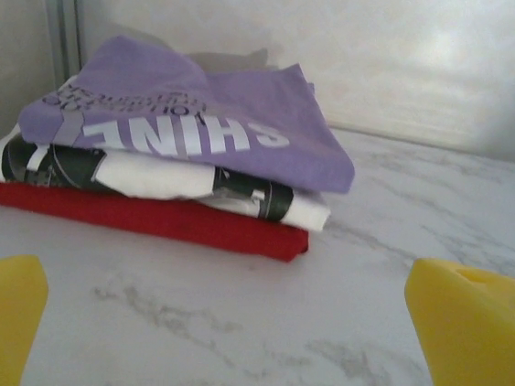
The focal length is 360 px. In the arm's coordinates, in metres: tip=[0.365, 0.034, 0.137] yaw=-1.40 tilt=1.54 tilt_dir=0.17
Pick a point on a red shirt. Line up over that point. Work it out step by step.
Red shirt: pixel (150, 219)
Spot straight below the gripper: below the image
Gap right in the image: about -0.045 m
Gap up in the image: about 0.141 m
Image right, in the arm's axes = (cos(yaw), sin(yaw)) = (cos(-1.40), sin(-1.40)) = (0.170, -0.985)
Image up, in the arm's axes = (-sin(yaw), cos(yaw)) = (0.985, 0.170)
Move = gap right * image right + gap up * image up = -0.045 * (0.170, -0.985) + 0.141 * (0.985, 0.170) = (0.131, 0.068) m
Goal = tip + move = (0.365, 0.034) + (0.131, 0.068) = (0.496, 0.102) m
Length of the move = sqrt(0.131^2 + 0.068^2) = 0.148 m
Lined up to begin with (within 0.02 m)? 0.148 >= 0.02, so no
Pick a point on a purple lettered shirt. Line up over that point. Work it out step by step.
Purple lettered shirt: pixel (205, 116)
Spot straight below the gripper: below the image
Gap right in the image: about -0.013 m
Gap up in the image: about 0.174 m
Image right, in the arm's axes = (cos(yaw), sin(yaw)) = (cos(-1.40), sin(-1.40)) = (0.170, -0.985)
Image up, in the arm's axes = (-sin(yaw), cos(yaw)) = (0.985, 0.170)
Move = gap right * image right + gap up * image up = -0.013 * (0.170, -0.985) + 0.174 * (0.985, 0.170) = (0.169, 0.042) m
Goal = tip + move = (0.365, 0.034) + (0.169, 0.042) = (0.534, 0.076) m
Length of the move = sqrt(0.169^2 + 0.042^2) = 0.174 m
Lined up to begin with (within 0.02 m)? 0.174 >= 0.02, so no
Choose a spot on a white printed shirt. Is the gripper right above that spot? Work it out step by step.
White printed shirt: pixel (159, 177)
Spot straight below the gripper: below the image
Gap right in the image: about -0.039 m
Gap up in the image: about 0.142 m
Image right, in the arm's axes = (cos(yaw), sin(yaw)) = (cos(-1.40), sin(-1.40)) = (0.170, -0.985)
Image up, in the arm's axes = (-sin(yaw), cos(yaw)) = (0.985, 0.170)
Move = gap right * image right + gap up * image up = -0.039 * (0.170, -0.985) + 0.142 * (0.985, 0.170) = (0.133, 0.063) m
Goal = tip + move = (0.365, 0.034) + (0.133, 0.063) = (0.498, 0.097) m
Length of the move = sqrt(0.133^2 + 0.063^2) = 0.147 m
Lined up (within 0.02 m)? 0.147 >= 0.02, so no
